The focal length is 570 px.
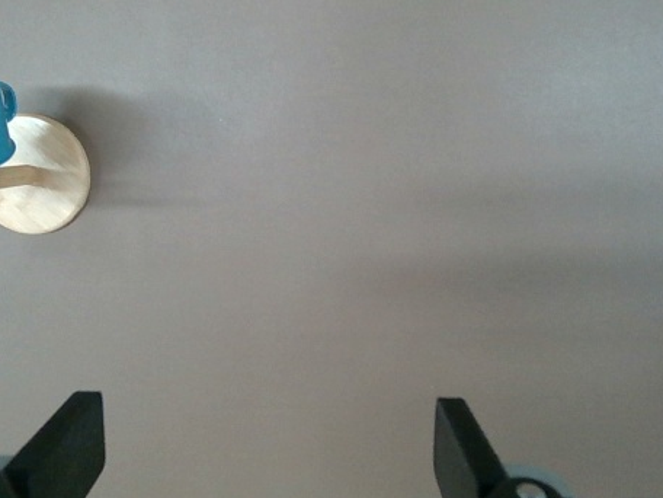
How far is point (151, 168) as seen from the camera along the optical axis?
59.6 centimetres

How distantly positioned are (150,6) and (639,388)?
67.1 cm

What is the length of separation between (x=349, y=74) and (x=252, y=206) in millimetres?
172

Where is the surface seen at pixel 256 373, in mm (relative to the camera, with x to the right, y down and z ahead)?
(-85, 140, 642)

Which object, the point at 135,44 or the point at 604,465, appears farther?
the point at 604,465

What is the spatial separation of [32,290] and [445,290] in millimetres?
461

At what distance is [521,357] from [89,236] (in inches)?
19.51

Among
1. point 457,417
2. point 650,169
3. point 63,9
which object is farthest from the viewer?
point 650,169

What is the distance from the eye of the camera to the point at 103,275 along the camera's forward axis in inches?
24.38

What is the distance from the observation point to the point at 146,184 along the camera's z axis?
60.0cm

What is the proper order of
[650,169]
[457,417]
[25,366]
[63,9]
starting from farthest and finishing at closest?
[25,366], [650,169], [63,9], [457,417]

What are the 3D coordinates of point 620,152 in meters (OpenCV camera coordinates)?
(0.301, -0.102, 0.595)

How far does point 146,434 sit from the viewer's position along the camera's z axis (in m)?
0.656

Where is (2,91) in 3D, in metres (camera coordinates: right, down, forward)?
(-0.303, -0.145, 0.495)

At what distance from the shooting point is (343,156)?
594mm

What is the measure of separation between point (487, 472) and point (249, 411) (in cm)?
56.3

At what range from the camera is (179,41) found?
0.570 meters

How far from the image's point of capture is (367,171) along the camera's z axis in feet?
1.960

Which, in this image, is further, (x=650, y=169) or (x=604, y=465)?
(x=604, y=465)

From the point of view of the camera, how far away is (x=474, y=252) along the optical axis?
24.22 inches

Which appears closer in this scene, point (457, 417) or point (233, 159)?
point (457, 417)

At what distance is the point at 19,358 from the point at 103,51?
1.186ft

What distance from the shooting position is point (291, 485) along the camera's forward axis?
0.668 meters
